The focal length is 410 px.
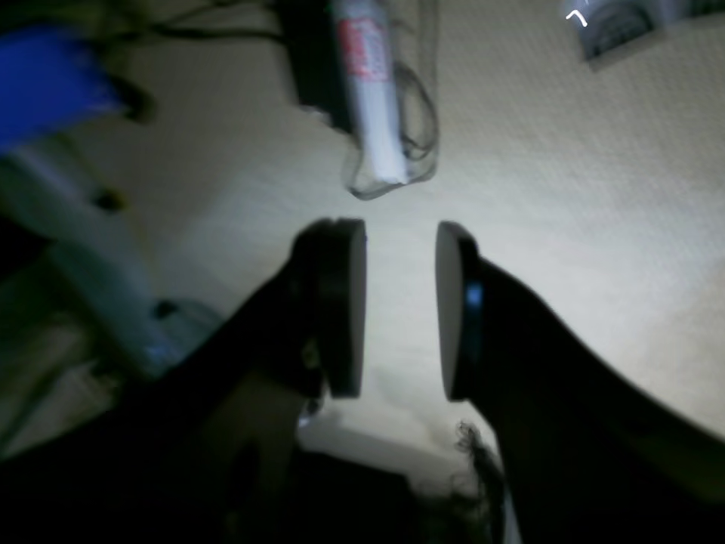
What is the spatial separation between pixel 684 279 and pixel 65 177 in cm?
151.6

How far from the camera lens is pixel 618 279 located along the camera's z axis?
781 millimetres

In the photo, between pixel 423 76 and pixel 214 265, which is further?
pixel 214 265

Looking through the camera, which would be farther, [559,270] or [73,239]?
[73,239]

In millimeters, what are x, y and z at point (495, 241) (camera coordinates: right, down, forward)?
(274, -63, 833)

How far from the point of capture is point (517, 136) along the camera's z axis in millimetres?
676

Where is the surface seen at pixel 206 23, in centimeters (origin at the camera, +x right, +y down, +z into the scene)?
(-27.4, -44.0, 75.5)

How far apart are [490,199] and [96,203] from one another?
1122 millimetres

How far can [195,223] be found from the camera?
1155mm

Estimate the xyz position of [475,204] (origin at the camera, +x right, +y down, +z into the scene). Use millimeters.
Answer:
(222, -132, 794)

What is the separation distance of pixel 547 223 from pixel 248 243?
0.75 metres

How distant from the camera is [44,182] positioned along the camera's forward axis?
1.27m

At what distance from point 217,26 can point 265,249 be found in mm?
528

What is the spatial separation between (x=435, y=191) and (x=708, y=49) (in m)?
0.46

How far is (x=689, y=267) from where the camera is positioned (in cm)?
70.6

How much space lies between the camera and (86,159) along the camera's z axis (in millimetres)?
1146

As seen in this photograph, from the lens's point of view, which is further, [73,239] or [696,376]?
[73,239]

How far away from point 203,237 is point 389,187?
60.8 centimetres

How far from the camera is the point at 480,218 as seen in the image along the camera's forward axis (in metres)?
0.81

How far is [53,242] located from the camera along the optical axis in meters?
1.51

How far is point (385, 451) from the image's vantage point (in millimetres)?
1752
